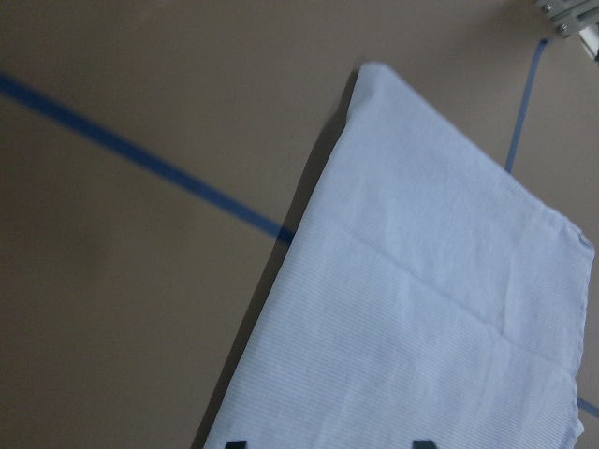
is the point at 167,87 nearer to camera compared to the point at 382,68 Answer: Yes
How far is the point at 518,415 from where the picture was taken? Tell me briefly. Answer: The camera sees the point at 518,415 at a depth of 38.6 cm.
Say whether the point at 362,311 sits closer to the lens than the point at 115,125 does. Answer: No
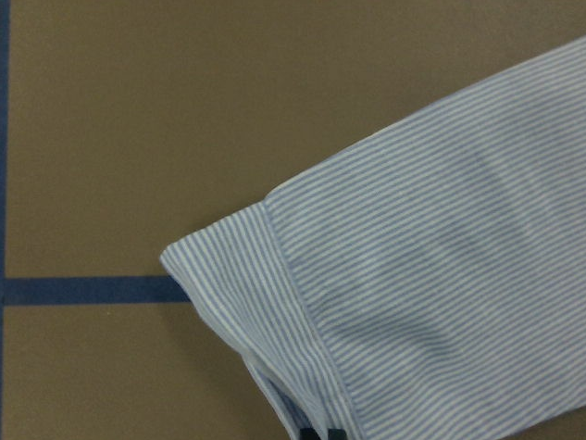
How far is the point at 146,224 from where the picture was taken? Tell me briefly. Answer: The camera sees the point at 146,224 at a depth of 16.1 cm.
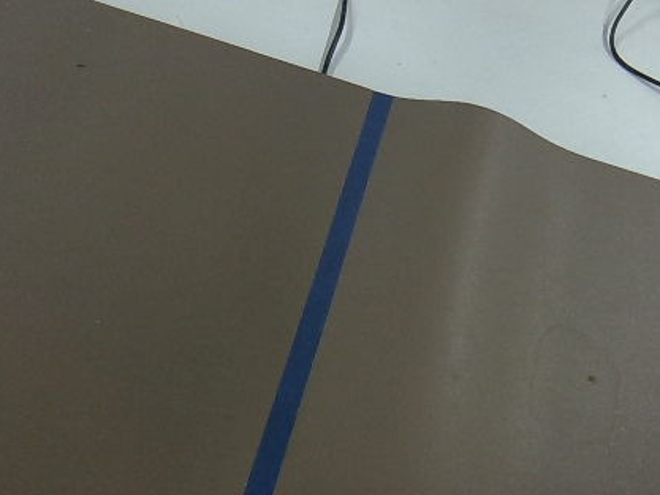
How far is the point at 95,309 from where the picture was taken? Tell me briefly. Answer: The camera sees the point at 95,309 at a depth of 29.3 cm.
